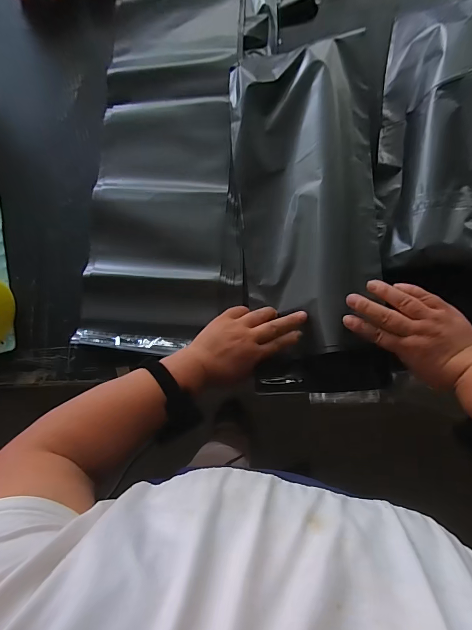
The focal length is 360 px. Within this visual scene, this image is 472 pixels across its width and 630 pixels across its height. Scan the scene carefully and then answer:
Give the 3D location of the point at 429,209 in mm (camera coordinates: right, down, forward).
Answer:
(247, -125, 493)

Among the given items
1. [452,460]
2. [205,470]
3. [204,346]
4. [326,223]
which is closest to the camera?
[205,470]

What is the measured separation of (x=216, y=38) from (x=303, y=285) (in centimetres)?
45.3

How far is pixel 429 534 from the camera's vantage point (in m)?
0.239

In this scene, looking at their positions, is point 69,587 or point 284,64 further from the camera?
point 284,64

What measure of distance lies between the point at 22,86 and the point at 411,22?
634 millimetres

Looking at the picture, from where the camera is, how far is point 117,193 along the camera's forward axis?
60.3 cm

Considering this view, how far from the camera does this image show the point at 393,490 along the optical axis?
956mm

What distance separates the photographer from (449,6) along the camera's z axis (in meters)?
0.569

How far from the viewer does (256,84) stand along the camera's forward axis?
1.891ft

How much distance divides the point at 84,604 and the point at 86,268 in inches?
19.28

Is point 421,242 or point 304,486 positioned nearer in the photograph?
point 304,486

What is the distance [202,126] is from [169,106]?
0.240 feet

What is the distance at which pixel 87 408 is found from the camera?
1.121 feet

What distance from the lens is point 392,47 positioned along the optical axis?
625 mm

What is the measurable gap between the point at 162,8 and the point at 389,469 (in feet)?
3.710

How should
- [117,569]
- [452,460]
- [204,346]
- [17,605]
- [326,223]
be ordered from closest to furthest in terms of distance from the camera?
[17,605]
[117,569]
[204,346]
[326,223]
[452,460]

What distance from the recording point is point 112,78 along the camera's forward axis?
25.80 inches

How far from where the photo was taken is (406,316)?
417 mm

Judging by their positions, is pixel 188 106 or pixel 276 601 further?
pixel 188 106

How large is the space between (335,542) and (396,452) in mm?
887

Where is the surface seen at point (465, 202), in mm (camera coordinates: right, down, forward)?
(288, -132, 485)

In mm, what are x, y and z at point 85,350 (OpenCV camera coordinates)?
(-232, 62, 547)
